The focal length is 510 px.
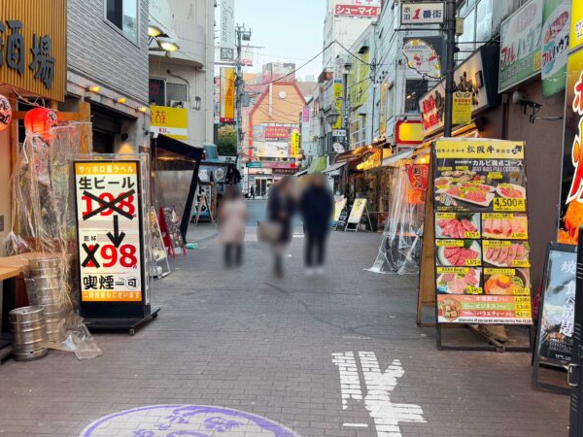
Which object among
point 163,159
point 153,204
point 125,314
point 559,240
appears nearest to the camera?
point 163,159

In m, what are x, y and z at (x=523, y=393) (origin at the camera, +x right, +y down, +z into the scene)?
(2.61, 1.97, 5.68)

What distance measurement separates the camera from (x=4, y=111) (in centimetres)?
677

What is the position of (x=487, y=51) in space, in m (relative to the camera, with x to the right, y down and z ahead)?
(4.05, -3.45, 10.45)

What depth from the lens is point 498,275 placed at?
23.1 ft

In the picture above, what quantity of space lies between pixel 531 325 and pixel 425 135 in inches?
339

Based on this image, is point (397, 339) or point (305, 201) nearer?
point (305, 201)

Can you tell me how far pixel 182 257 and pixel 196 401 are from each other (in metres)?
9.45

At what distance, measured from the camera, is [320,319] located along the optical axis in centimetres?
870

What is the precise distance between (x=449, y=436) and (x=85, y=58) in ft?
30.1

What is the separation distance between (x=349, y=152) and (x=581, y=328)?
209 centimetres

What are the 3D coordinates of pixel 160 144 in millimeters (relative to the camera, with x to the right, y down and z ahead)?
(-953, -543, 3724)

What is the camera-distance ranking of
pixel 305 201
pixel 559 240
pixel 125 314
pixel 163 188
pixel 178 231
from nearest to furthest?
pixel 305 201 → pixel 163 188 → pixel 559 240 → pixel 125 314 → pixel 178 231

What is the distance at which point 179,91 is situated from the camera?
72.5 feet

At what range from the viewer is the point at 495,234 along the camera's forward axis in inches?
277

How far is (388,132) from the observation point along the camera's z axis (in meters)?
20.9

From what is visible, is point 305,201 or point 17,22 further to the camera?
point 17,22

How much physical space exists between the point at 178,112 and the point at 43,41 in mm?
11075

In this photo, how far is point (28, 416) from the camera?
5.03 m

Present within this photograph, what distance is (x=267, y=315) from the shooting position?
8.92m

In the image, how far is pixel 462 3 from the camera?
13936 mm

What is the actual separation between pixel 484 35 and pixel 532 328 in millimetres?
7849

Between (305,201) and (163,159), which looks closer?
(305,201)
